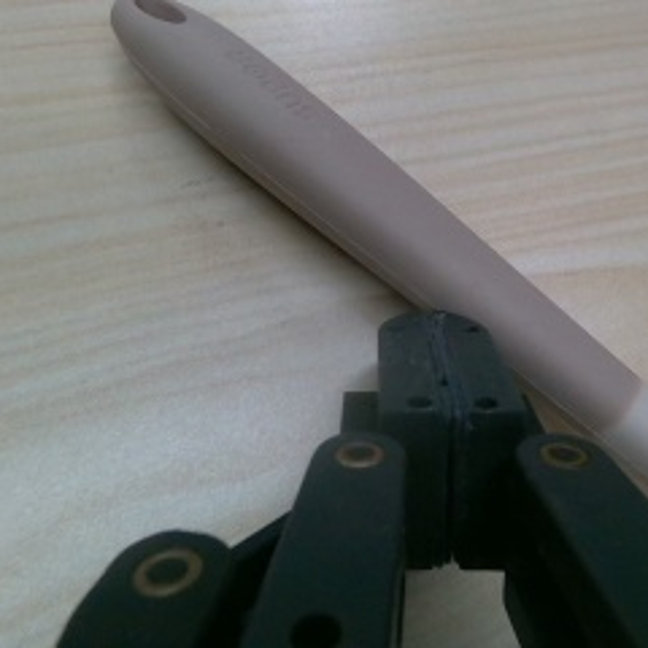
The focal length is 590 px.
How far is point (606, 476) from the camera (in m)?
0.067
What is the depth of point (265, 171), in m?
0.110
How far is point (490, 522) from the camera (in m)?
0.077
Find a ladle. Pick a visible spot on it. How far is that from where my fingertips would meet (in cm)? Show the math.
Where the fingertips would meet: pixel (422, 363), depth: about 11.4 cm
Ladle: pixel (395, 230), depth: about 9.4 cm
Ahead = object depth - fingertip depth = 9.4 - 11.4 = -2.0 cm
Right of the fingertips: about -0.6 cm
Down from the fingertips: about -2.2 cm
Distance = sqrt(ahead^2 + right^2 + down^2) = sqrt((-2.0)^2 + (-0.6)^2 + (-2.2)^2) = 3.0 cm
